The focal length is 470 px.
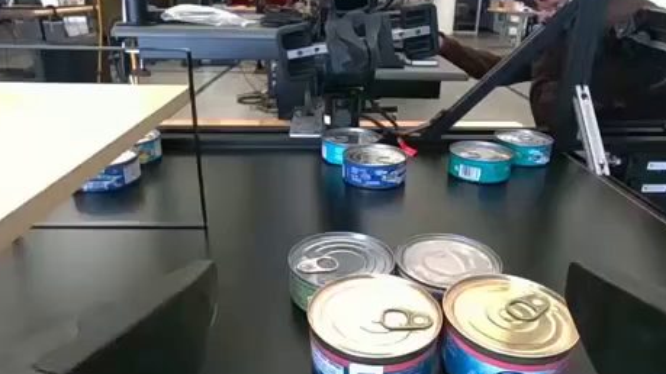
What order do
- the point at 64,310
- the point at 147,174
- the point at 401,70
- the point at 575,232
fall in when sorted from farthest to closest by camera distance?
the point at 401,70 → the point at 147,174 → the point at 575,232 → the point at 64,310

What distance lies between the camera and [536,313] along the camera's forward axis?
0.986ft

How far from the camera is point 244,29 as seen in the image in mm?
1132

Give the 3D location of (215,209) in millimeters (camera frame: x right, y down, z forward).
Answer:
(-132, 26, 538)

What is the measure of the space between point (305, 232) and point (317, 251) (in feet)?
0.34

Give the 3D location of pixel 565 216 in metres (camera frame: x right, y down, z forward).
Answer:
(0.267, 0.034, 0.526)

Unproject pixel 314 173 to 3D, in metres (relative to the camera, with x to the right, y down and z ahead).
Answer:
(-0.025, -0.018, 0.640)

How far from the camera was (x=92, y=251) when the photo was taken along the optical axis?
1.479 ft

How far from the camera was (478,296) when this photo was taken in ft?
1.04

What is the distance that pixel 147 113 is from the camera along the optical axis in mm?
356

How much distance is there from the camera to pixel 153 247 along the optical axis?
459 millimetres

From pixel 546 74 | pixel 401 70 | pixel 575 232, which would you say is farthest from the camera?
pixel 401 70

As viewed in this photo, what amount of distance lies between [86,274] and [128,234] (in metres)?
0.08

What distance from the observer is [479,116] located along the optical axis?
2.777 feet

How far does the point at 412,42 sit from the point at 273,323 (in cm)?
37.4

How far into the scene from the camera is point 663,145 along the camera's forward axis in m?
0.75

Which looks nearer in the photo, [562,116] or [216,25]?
[562,116]

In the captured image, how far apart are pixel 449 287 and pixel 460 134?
0.50 meters

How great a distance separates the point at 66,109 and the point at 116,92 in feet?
0.21

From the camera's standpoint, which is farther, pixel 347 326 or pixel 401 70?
pixel 401 70

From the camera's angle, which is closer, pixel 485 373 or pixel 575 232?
pixel 485 373

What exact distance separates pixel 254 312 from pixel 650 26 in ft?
2.43

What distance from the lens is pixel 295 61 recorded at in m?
0.57
